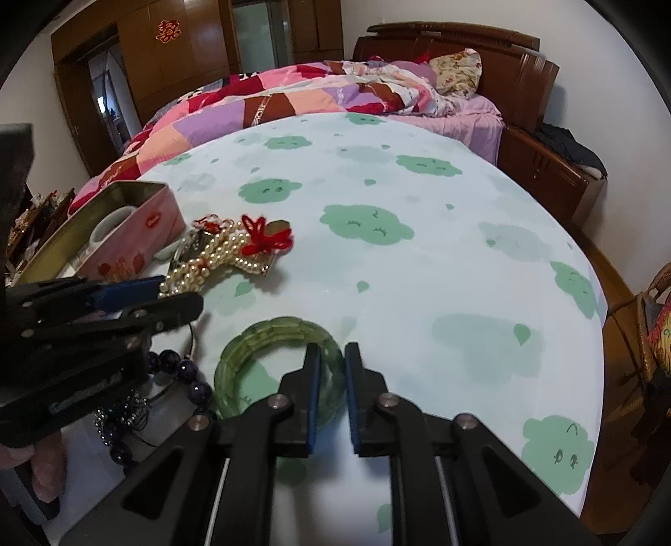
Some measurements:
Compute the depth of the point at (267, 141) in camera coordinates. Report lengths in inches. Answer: 12.4 in.
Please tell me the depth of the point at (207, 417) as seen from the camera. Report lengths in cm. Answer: 6.8 cm.
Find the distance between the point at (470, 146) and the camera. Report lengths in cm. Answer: 92.1 cm.
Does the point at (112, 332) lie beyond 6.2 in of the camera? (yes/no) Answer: No.
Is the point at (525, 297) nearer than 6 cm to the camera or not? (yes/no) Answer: No.
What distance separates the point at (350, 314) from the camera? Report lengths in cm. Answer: 14.1 cm.
